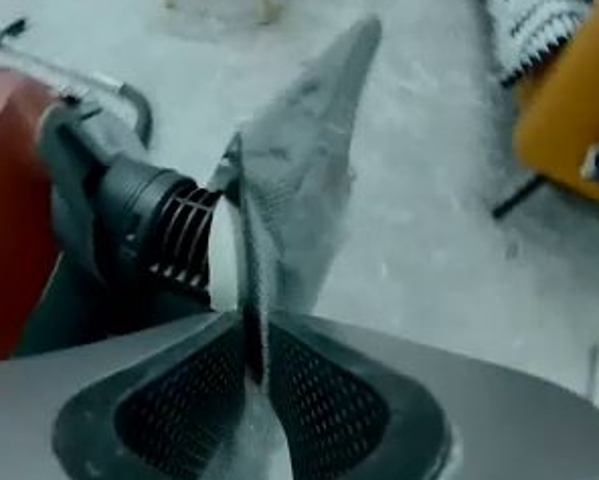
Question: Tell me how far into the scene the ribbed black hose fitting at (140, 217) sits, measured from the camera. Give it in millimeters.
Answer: 111 mm.

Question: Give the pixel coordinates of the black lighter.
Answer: Not in the image.

